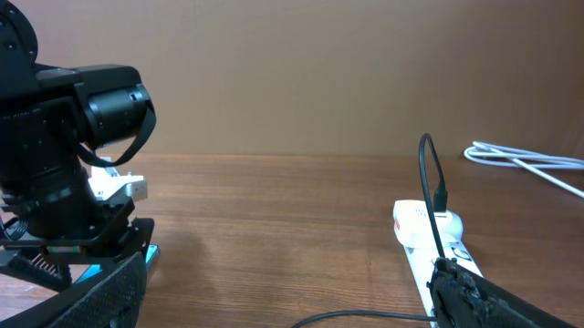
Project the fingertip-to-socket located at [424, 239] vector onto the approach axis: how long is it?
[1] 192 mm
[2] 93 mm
[1] 192 mm
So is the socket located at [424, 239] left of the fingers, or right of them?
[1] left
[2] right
[2] right
